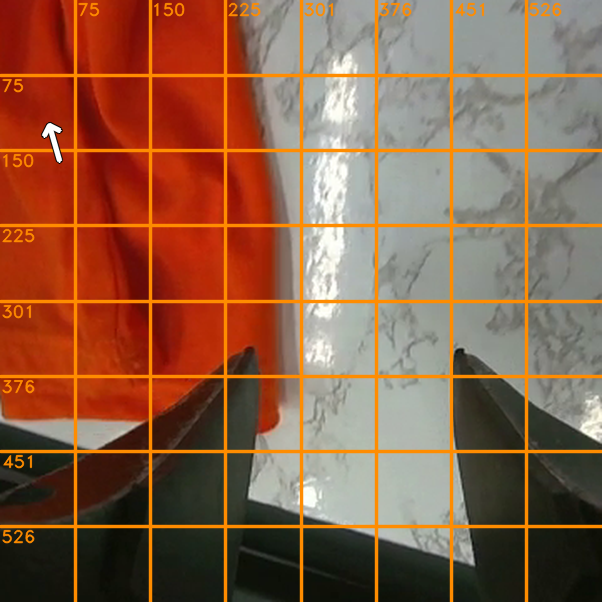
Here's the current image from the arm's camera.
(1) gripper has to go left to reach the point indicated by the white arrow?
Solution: yep
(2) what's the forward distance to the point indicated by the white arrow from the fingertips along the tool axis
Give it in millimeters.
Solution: approximately 82 mm
